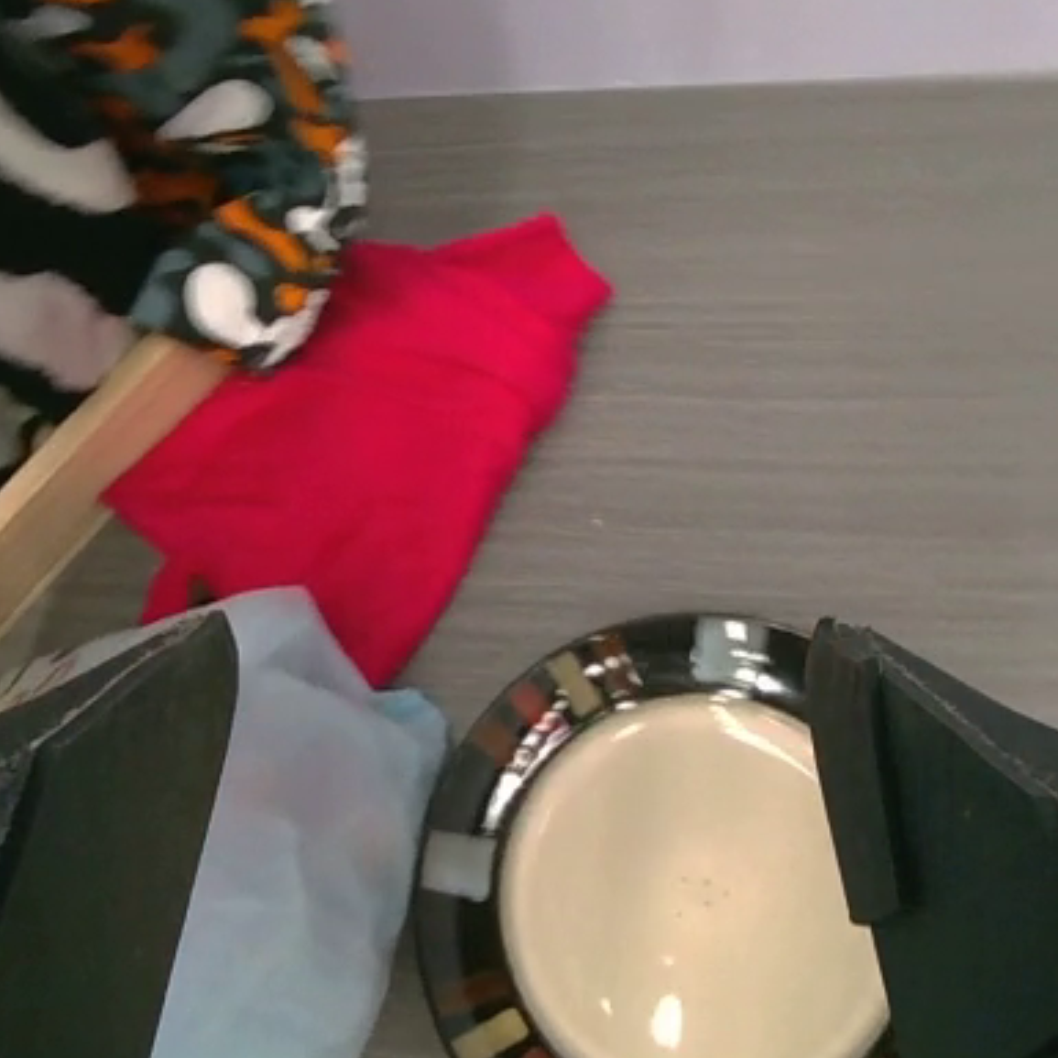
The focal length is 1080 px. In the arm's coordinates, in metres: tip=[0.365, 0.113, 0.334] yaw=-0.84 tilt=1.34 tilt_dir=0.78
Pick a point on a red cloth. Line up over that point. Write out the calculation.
Red cloth: at (347, 476)
Spot straight below the gripper: (695, 910)
Offset right in the image ≈ -0.149 m
Offset up in the image ≈ 0.194 m
Image right, in the arm's axes = (cos(yaw), sin(yaw)) = (cos(-0.84), sin(-0.84)) = (0.667, -0.745)
Image up, in the arm's axes = (-sin(yaw), cos(yaw)) = (0.745, 0.667)
Move = offset right · image right + offset up · image up = -0.149 · (0.667, -0.745) + 0.194 · (0.745, 0.667) = (0.045, 0.240) m
New position = tip + move = (0.365, 0.113) + (0.045, 0.240) = (0.410, 0.353) m
Length of the move = √(0.045² + 0.240²) = 0.244 m
Lined up already (within 0.02 m)? 0.244 ≥ 0.02, so no
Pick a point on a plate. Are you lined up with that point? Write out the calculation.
Plate: at (652, 976)
Spot straight below the gripper: (695, 910)
Offset right in the image ≈ -0.018 m
Offset up in the image ≈ -0.023 m
Image right, in the arm's axes = (cos(yaw), sin(yaw)) = (cos(-0.84), sin(-0.84)) = (0.667, -0.745)
Image up, in the arm's axes = (-sin(yaw), cos(yaw)) = (0.745, 0.667)
Move = offset right · image right + offset up · image up = -0.018 · (0.667, -0.745) + (-0.023) · (0.745, 0.667) = (-0.029, -0.002) m
New position = tip + move = (0.365, 0.113) + (-0.029, -0.002) = (0.336, 0.111) m
Length of the move = √((-0.029)² + (-0.002)²) = 0.029 m
Lined up (within 0.02 m)? 0.029 ≥ 0.02, so no
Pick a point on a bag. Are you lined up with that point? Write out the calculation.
Bag: at (333, 759)
Spot straight below the gripper: (695, 910)
Offset right in the image ≈ -0.125 m
Offset up in the image ≈ 0.048 m
Image right, in the arm's axes = (cos(yaw), sin(yaw)) = (cos(-0.84), sin(-0.84)) = (0.667, -0.745)
Image up, in the arm's axes = (-sin(yaw), cos(yaw)) = (0.745, 0.667)
Move = offset right · image right + offset up · image up = -0.125 · (0.667, -0.745) + 0.048 · (0.745, 0.667) = (-0.048, 0.125) m
New position = tip + move = (0.365, 0.113) + (-0.048, 0.125) = (0.317, 0.238) m
Length of the move = √((-0.048)² + 0.125²) = 0.134 m
Lined up (within 0.02 m)? 0.134 ≥ 0.02, so no
